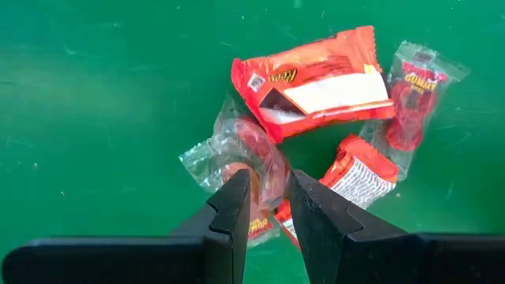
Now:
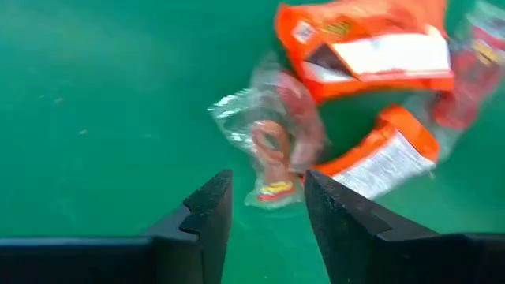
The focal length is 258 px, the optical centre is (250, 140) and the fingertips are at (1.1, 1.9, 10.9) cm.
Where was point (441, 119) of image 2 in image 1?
[393, 143]
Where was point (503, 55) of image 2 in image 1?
[431, 83]
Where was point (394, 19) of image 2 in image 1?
[334, 64]
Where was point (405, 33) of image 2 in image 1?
[347, 74]
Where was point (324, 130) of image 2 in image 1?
[290, 166]
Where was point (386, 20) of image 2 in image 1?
[327, 65]
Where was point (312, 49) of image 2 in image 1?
[266, 96]
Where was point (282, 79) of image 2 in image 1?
[242, 125]
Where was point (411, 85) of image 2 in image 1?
[358, 117]
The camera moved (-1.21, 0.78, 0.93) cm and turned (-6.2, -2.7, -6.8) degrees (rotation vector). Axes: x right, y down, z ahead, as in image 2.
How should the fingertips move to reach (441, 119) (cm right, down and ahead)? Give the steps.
Match in image 1: (393, 143)
Lens distortion: small
With the camera's turn undone = (393, 143) rotated by (6.2, 2.7, 6.8) degrees = (410, 133)
Disparity in x = 410 - 441 = -31 px
Pixels from centre = 410 - 250 = 160 px
Depth = (focal length * move right - pixels from centre * move ahead) / disparity = (258 * (-1.21) - 160 * 0.93) / (-31) = (-312.18 - 148.8) / (-31) = -460.98 / (-31) = 14.9 cm
Right of the camera ~ 11.2 cm
Down from the camera ~ -1.2 cm
Offset = (right, down, depth) - fingertips = (11.2, -1.2, 14.9) - (1.1, 1.9, 10.9) = (10.1, -3.1, 4.0) cm
Between the fingers? no
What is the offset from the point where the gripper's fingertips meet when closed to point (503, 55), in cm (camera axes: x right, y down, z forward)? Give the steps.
Match in image 1: (431, 83)
Lens distortion: small
With the camera's turn undone = (431, 83) rotated by (6.2, 2.7, 6.8) degrees = (463, 75)
Disparity in x = 463 - 503 = -40 px
Pixels from centre = 463 - 250 = 213 px
Depth = (focal length * move right - pixels from centre * move ahead) / disparity = (258 * (-1.21) - 213 * 0.93) / (-40) = (-312.18 - 198.09) / (-40) = -510.27 / (-40) = 12.8 cm
Right of the camera = (x - centre x) * depth / focal length = (503 - 250) * 12.8 / 258 = 12.6 cm
Down from the camera = (y - centre y) * depth / focal length = (55 - 140) * 12.8 / 258 = -4.2 cm
Offset = (right, down, depth) - fingertips = (12.6, -4.2, 12.8) - (1.1, 1.9, 10.9) = (11.5, -6.1, 1.9) cm
Between the fingers? no
